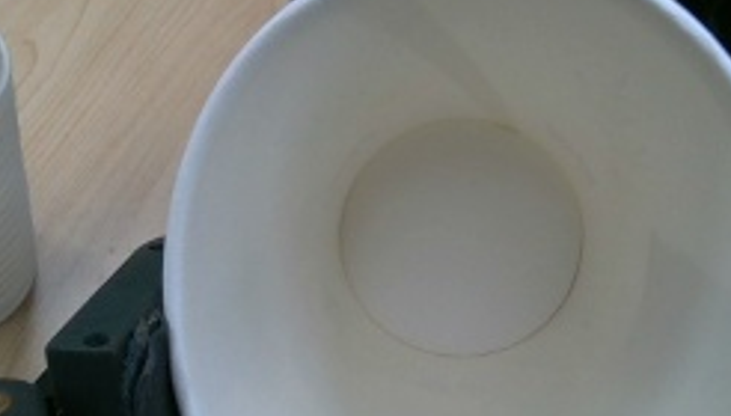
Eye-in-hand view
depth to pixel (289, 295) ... 10.3 centimeters
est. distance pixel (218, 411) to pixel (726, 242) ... 6.8 centimeters
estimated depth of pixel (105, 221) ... 27.9 centimeters
